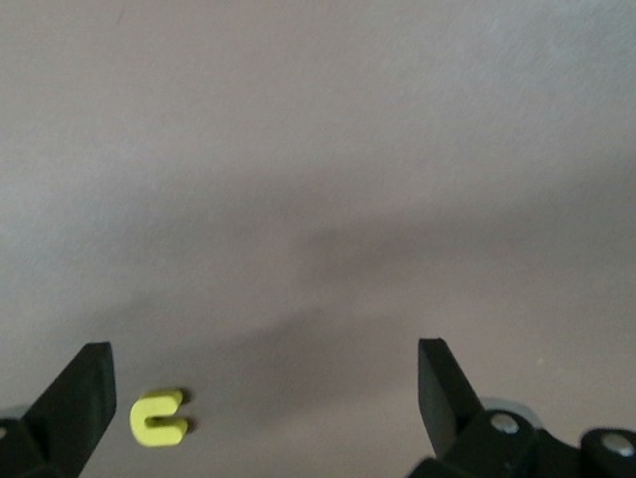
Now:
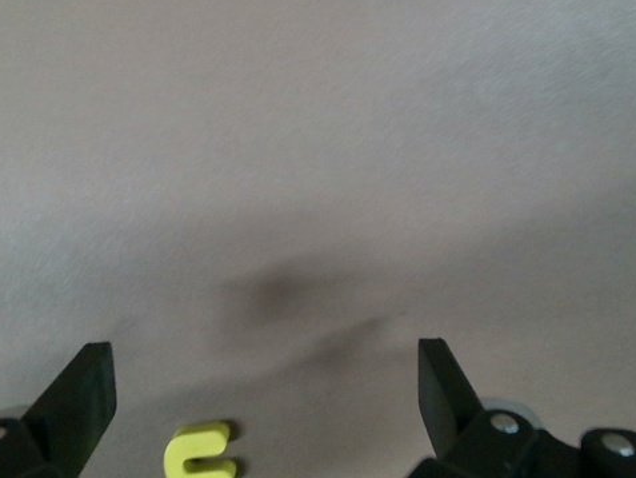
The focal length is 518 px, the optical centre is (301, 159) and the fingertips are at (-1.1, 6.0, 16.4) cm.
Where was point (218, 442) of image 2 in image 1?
[171, 405]
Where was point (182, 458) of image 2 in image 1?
[143, 416]
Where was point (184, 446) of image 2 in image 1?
[145, 407]
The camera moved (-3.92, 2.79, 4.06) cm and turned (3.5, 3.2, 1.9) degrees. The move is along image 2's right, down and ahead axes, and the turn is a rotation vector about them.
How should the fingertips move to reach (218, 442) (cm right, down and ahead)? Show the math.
Match in image 1: (171, 405)
Lens distortion: small
With the camera's turn undone = (171, 405) rotated by (-3.5, -3.2, -1.9) degrees = (144, 454)
Shift in x = 144 - 218 = -74 px
Pixels from centre = 144 - 301 = -157 px
Depth = (focal length × move right - pixels from centre × move ahead) / shift = (518 × (-3.92) - (-157) × 4.06) / (-74) = (-2030.56 - (-637.42)) / (-74) = -1393.14 / (-74) = 18.8 cm
Right of the camera ≈ -3.1 cm
Down from the camera ≈ 10.4 cm
From the fingertips = (right, down, depth) - fingertips = (-3.1, 10.4, 18.8) - (-1.1, 6.0, 16.4) = (-2.0, 4.4, 2.4) cm
Would closing now pinch that exact spot? no
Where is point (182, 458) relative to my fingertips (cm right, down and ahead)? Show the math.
Match in image 1: (143, 416)
Lens distortion: small
With the camera's turn undone = (143, 416) rotated by (-3.5, -3.2, -1.9) degrees = (114, 468)
Shift in x = 114 - 182 = -68 px
Pixels from centre = 114 - 301 = -187 px
Depth = (focal length × move right - pixels from centre × move ahead) / shift = (518 × (-3.92) - (-187) × 4.06) / (-68) = (-2030.56 - (-759.22)) / (-68) = -1271.34 / (-68) = 18.7 cm
Right of the camera = (x - centre x) × depth / focal length = (182 - 301) × 18.7 / 518 = -4.3 cm
Down from the camera = (y - centre y) × depth / focal length = (458 - 159) × 18.7 / 518 = 10.8 cm
From the fingertips = (right, down, depth) - fingertips = (-4.3, 10.8, 18.7) - (-1.1, 6.0, 16.4) = (-3.2, 4.8, 2.3) cm
Would closing now pinch that exact spot? no
